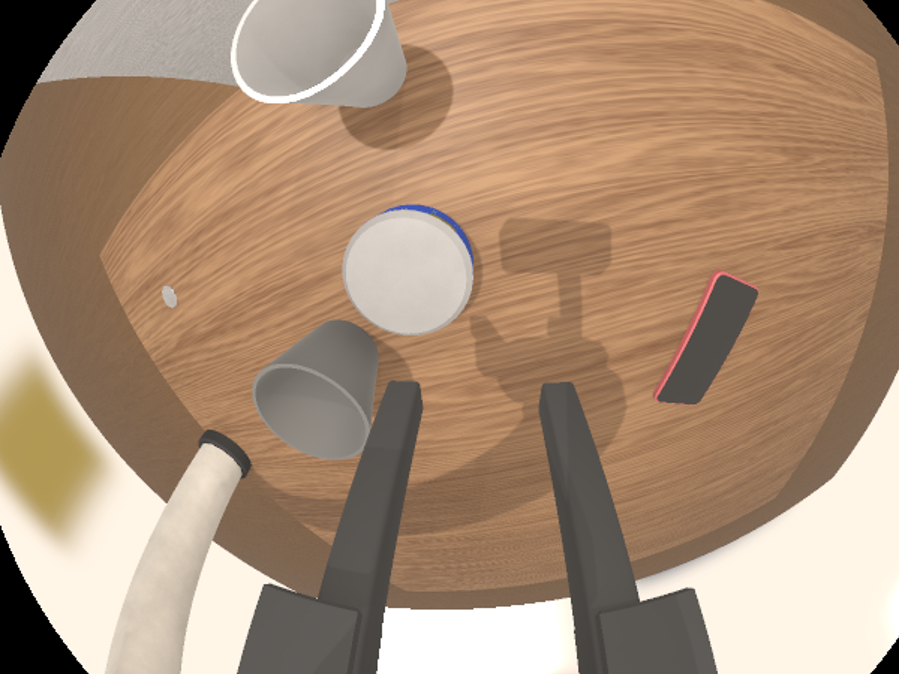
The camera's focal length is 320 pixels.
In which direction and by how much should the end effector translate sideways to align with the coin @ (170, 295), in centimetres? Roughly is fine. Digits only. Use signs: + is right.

-32

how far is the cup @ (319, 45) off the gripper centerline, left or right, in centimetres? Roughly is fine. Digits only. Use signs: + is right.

-9

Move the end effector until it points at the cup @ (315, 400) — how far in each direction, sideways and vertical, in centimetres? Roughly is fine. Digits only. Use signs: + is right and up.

(-14, -9)

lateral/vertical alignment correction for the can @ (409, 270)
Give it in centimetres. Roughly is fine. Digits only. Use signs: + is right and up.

(-4, 2)

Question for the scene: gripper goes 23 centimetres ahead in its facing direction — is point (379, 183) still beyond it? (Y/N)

N

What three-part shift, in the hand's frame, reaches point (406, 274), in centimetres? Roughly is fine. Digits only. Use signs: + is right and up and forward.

(-5, 1, 9)

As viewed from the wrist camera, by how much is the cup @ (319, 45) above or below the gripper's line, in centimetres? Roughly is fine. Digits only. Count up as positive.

17

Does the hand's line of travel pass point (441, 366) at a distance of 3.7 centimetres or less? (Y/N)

N

